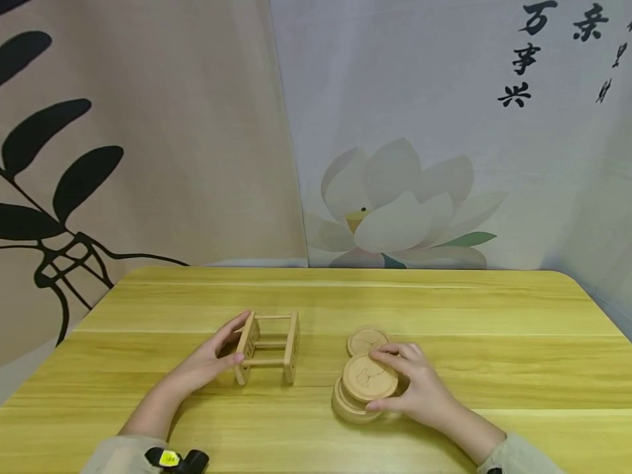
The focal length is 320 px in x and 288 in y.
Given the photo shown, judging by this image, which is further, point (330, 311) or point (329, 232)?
point (329, 232)

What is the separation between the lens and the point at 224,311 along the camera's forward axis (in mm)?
619

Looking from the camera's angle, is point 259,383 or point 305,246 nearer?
point 259,383

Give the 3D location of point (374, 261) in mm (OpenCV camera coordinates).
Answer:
(137, 63, 719)

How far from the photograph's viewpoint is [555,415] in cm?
40.1

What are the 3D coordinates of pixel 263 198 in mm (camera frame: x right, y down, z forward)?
(-95, -80, 606)

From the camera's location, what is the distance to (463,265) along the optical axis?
0.695 m

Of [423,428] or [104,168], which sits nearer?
[423,428]

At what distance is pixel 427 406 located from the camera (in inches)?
14.93

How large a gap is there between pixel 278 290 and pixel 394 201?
0.308 meters

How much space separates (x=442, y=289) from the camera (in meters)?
0.633

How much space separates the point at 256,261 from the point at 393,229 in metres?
0.312

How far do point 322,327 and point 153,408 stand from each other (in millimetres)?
269

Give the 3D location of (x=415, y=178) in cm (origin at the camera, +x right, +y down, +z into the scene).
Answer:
(18.7, -12.1, 57.5)

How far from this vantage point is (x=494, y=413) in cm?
41.9

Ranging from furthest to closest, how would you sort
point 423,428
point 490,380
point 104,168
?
point 104,168 → point 490,380 → point 423,428

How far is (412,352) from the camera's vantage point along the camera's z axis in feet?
1.410

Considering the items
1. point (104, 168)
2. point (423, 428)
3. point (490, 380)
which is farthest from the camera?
point (104, 168)

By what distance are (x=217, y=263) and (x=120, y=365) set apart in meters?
0.257

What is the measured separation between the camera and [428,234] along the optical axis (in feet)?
2.143

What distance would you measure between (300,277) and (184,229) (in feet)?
0.827

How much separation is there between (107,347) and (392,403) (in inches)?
18.89

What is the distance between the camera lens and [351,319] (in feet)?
1.907
